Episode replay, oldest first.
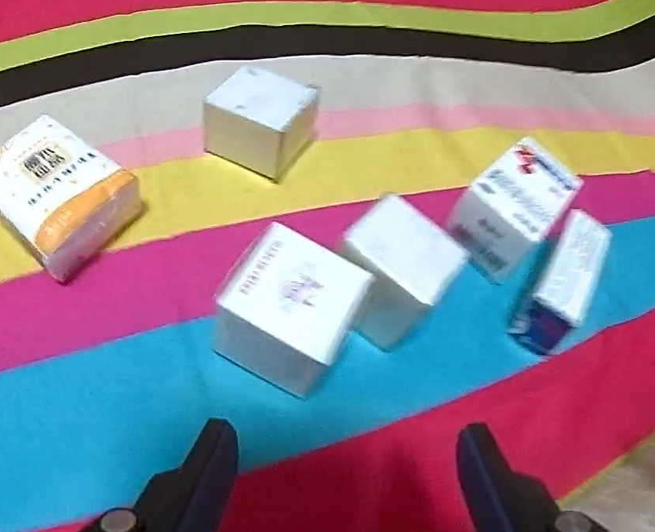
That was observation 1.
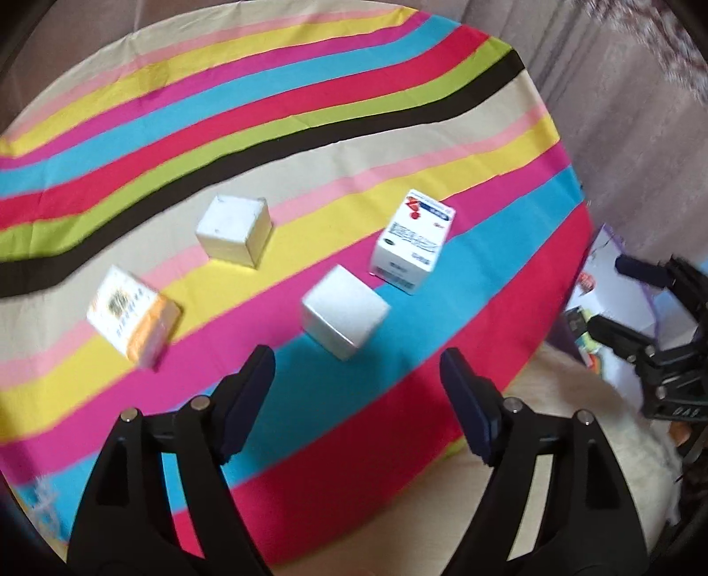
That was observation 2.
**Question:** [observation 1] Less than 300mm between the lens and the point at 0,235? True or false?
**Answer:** True.

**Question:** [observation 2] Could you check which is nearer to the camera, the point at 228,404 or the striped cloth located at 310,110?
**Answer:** The point at 228,404.

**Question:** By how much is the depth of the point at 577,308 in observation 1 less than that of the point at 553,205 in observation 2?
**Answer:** 126mm.

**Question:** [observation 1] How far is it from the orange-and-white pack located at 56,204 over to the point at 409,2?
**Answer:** ~352mm.

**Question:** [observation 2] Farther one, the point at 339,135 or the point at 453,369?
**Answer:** The point at 339,135.

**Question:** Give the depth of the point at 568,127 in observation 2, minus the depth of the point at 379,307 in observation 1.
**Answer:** 473mm.

